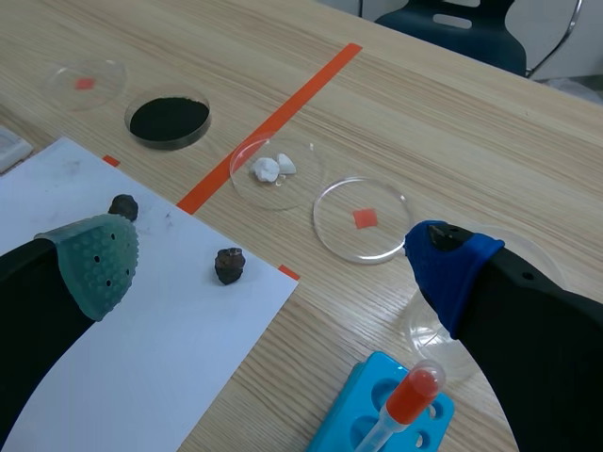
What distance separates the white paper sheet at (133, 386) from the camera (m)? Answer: The white paper sheet at (133, 386) sits about 0.255m away.
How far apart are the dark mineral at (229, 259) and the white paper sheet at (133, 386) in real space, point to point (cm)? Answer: That's roughly 11.1cm.
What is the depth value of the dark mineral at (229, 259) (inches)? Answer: 11.3in, roughly.
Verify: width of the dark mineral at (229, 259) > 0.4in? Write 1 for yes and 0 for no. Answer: 1
